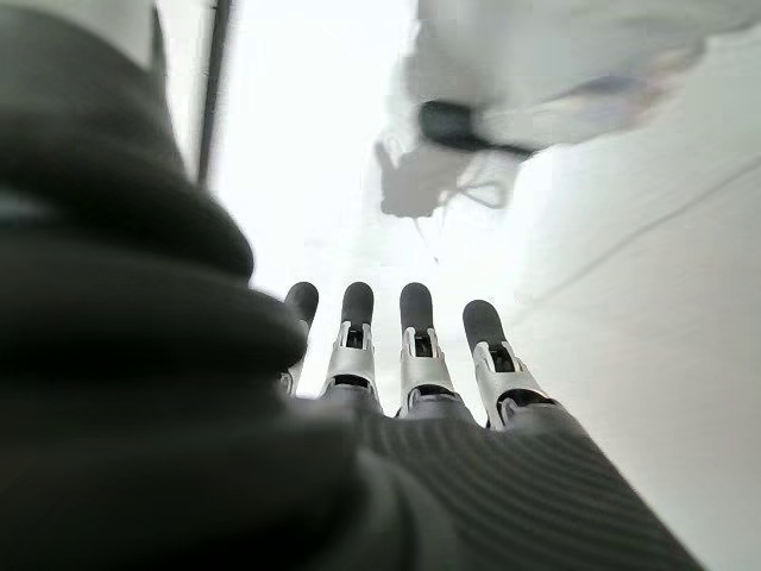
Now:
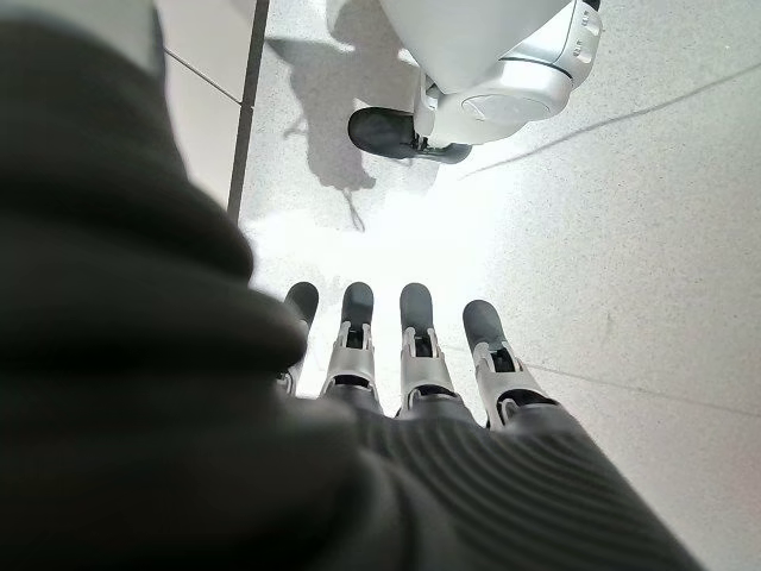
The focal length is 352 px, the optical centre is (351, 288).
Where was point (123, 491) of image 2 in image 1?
on the gripper
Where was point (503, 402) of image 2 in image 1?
on the gripper
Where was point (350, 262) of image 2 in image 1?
[323, 176]
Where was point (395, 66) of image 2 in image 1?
out of view
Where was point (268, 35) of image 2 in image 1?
out of view
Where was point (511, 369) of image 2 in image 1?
on the gripper
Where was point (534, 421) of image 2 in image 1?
on the gripper
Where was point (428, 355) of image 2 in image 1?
on the gripper
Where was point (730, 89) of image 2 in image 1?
out of view
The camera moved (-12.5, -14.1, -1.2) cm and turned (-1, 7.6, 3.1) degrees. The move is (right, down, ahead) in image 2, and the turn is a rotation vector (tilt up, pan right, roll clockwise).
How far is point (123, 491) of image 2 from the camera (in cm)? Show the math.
In image 1: it moves with the camera, so can't triangulate
Depth ≈ 4.2 cm
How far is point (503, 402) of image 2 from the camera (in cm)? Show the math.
In image 1: it moves with the camera, so can't triangulate
Depth ≈ 8.4 cm
